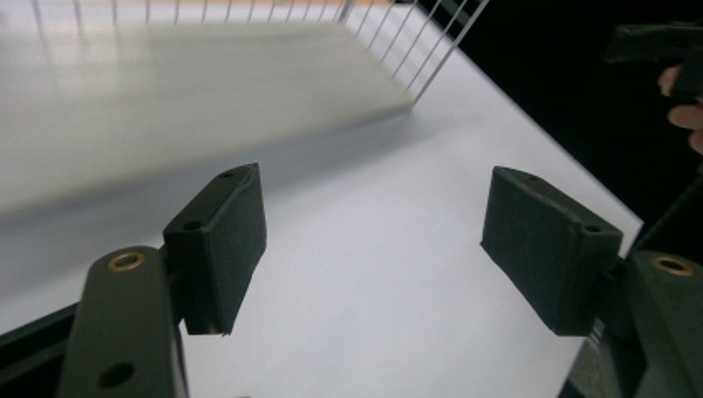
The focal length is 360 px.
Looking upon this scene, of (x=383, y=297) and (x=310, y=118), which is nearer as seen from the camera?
(x=383, y=297)

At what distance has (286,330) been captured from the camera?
227 mm

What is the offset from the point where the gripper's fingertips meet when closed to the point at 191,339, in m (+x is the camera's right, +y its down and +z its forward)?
(-0.095, 0.084, 0.095)

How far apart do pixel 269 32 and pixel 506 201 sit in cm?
36.3

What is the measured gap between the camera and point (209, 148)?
26.8cm

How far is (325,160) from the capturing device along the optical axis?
1.082 ft

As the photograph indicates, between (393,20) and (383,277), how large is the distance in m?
0.451

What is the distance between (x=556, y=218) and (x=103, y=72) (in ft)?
1.028

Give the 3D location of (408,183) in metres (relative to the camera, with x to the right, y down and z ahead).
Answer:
(0.057, -0.016, 0.359)

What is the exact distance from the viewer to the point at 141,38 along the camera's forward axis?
30.3 centimetres

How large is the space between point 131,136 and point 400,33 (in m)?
0.434

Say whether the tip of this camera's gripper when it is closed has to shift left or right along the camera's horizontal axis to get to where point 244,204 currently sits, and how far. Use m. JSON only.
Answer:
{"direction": "left", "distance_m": 0.032}

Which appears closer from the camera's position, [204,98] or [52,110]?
[52,110]

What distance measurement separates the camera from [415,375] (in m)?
0.245

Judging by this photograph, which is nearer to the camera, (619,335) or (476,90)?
(619,335)

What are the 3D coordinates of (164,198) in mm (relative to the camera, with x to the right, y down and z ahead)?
(-127, -1, 244)

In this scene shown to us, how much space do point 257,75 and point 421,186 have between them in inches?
7.55

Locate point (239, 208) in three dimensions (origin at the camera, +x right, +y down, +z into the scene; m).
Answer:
(-0.028, 0.002, 0.088)

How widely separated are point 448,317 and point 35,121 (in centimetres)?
31.6

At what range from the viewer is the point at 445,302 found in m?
0.292

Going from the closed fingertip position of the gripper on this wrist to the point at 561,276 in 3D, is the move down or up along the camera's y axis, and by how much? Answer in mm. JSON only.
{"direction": "down", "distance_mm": 21}

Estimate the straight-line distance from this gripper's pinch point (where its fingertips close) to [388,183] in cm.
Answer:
24.1

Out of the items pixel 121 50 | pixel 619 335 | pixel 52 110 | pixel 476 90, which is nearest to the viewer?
pixel 619 335

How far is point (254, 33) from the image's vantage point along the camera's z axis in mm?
372

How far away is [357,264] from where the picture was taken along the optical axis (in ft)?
0.913

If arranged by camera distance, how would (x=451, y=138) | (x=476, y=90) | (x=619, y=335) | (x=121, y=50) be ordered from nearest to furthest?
(x=619, y=335) < (x=121, y=50) < (x=451, y=138) < (x=476, y=90)

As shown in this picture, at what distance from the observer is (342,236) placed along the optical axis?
11.32 inches
